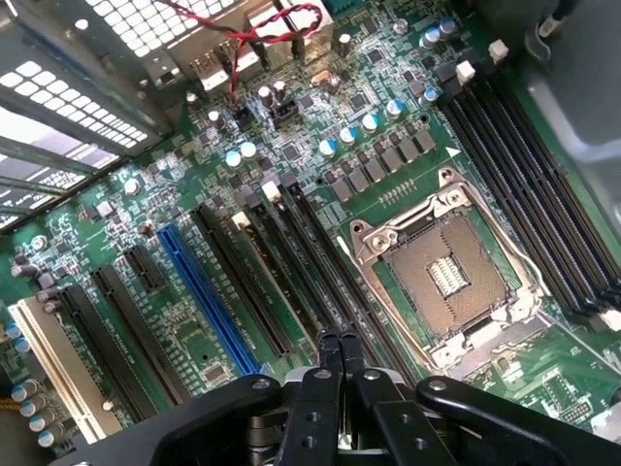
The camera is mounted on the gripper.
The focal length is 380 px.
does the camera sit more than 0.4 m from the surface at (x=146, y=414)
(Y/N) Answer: N
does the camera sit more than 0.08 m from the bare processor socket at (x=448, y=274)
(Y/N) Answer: Y
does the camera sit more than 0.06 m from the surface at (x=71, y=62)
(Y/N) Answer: Y
